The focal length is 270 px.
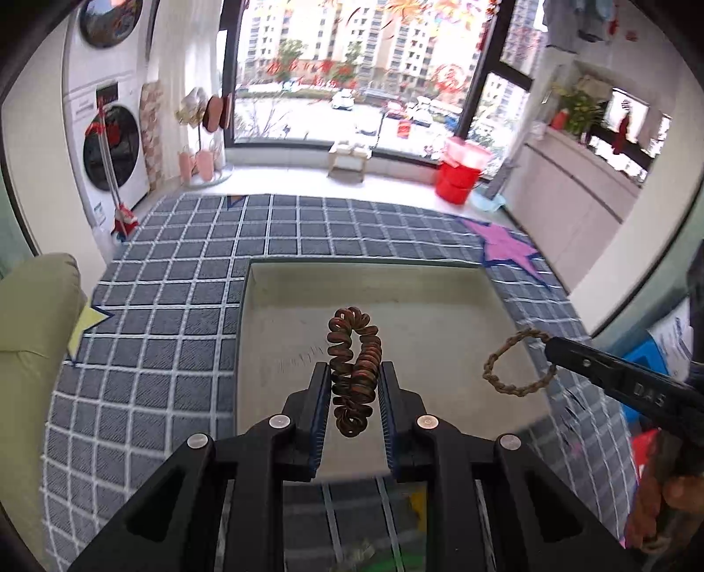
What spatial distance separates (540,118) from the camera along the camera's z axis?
1.31 meters

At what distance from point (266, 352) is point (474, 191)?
2077mm

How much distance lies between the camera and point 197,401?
0.19 metres

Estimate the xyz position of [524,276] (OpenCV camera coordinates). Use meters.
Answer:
(0.295, -0.043, 0.405)

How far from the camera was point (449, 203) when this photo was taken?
1.83 meters

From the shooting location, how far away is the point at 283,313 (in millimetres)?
267

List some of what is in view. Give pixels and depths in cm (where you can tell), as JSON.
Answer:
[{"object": "springy brown coil bracelet", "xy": [354, 352]}, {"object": "shallow tray", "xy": [247, 317], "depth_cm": 24.0}]

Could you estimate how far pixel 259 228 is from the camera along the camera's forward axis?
1.174ft

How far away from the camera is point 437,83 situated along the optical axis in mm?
1408

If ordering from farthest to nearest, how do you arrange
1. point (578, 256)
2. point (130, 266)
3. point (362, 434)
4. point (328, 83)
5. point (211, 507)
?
point (328, 83), point (578, 256), point (130, 266), point (362, 434), point (211, 507)

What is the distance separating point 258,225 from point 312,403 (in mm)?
334

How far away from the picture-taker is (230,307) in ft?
0.86

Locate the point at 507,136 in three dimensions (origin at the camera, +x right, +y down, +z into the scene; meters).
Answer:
(1.237, -1.339, 1.650)

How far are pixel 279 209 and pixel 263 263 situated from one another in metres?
0.16

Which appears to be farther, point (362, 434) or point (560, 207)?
point (560, 207)

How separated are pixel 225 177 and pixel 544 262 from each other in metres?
1.82

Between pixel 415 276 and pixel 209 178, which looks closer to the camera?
pixel 415 276

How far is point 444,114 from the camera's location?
159.7 cm
